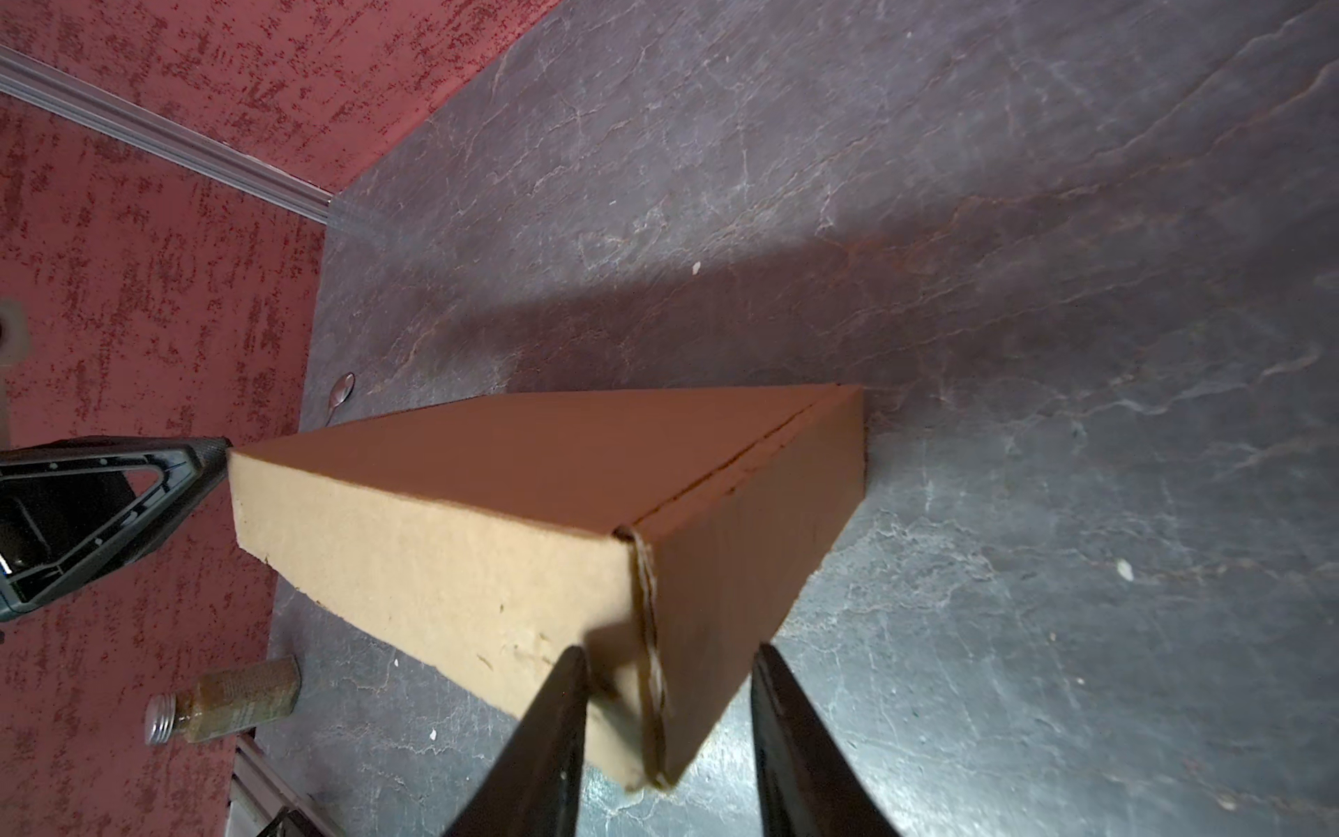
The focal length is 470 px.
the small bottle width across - 0.061 meters
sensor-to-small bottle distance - 0.495 meters
